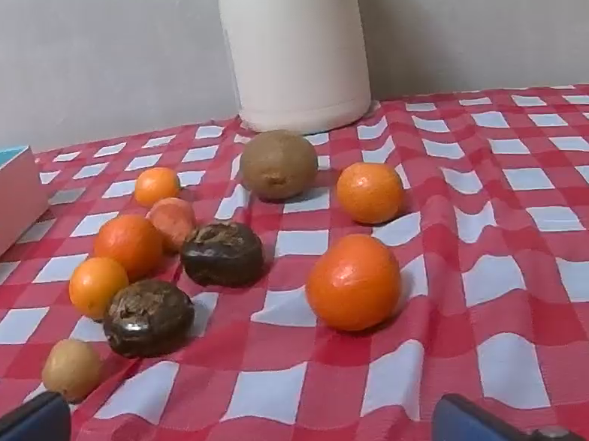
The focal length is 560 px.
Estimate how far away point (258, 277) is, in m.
0.282
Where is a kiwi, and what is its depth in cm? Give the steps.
Pixel: (277, 168)
Edges: (240, 165), (317, 165)
Size in pixels = 317 - 240 = 77 px
Actual size ≈ 4.9 cm
Distance from the camera = focal length × actual size / size in pixels = 560 × 4.9 / 77 = 35.6 cm
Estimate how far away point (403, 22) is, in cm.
53.4
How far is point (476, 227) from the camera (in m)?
0.284
